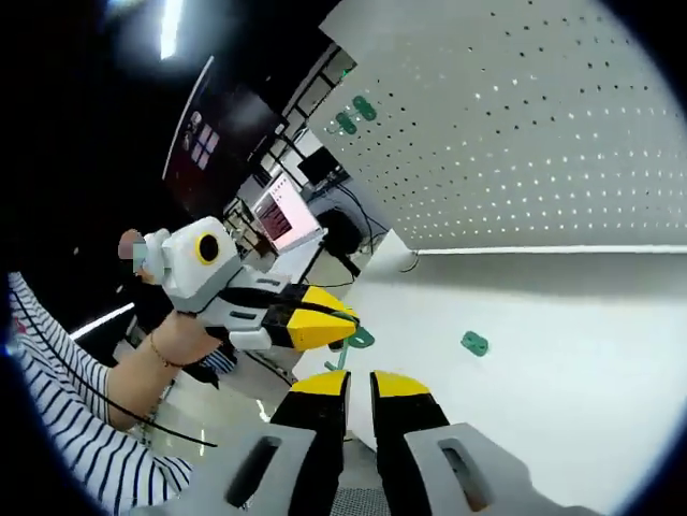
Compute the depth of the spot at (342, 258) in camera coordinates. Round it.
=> 93 cm
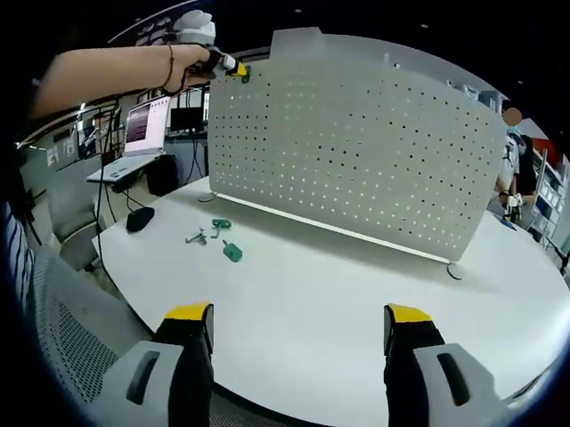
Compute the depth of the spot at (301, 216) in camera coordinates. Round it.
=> 45 cm
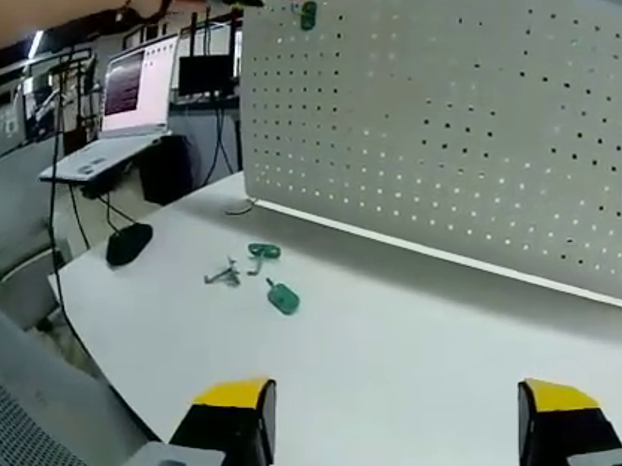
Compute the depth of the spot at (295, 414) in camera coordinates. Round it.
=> 23 cm
